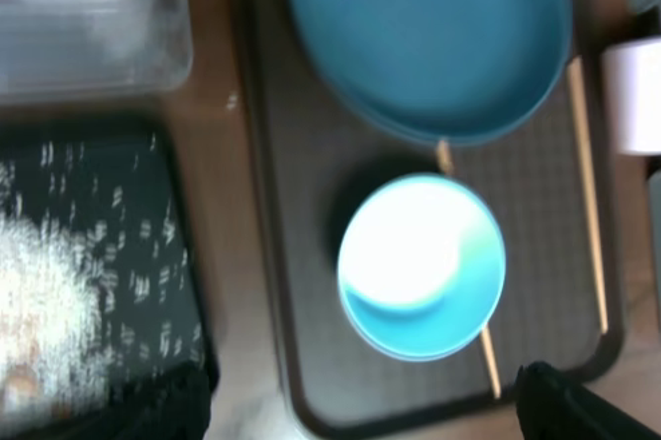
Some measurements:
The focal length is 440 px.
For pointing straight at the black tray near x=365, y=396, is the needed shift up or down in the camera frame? down
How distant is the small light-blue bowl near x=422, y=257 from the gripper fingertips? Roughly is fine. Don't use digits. two hundred forty-seven millimetres
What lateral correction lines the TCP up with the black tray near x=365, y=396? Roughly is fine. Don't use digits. right: three millimetres
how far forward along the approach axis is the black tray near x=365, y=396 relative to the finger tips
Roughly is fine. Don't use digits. one hundred sixty-nine millimetres
